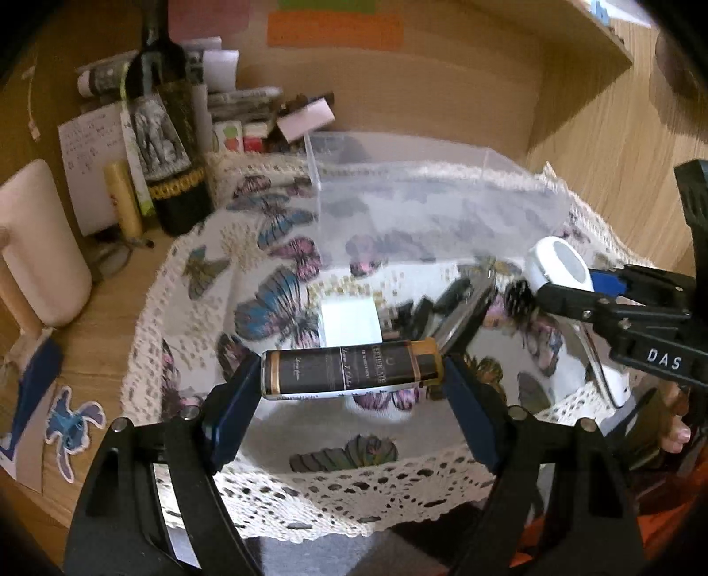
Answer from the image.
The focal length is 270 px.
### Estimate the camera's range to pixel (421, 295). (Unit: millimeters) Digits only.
201

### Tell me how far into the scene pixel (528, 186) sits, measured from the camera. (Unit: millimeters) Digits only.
257

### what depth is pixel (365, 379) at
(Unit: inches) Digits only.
4.2

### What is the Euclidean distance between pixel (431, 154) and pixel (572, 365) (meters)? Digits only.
0.293

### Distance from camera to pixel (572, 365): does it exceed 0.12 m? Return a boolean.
True

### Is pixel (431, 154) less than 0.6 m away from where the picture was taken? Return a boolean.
True

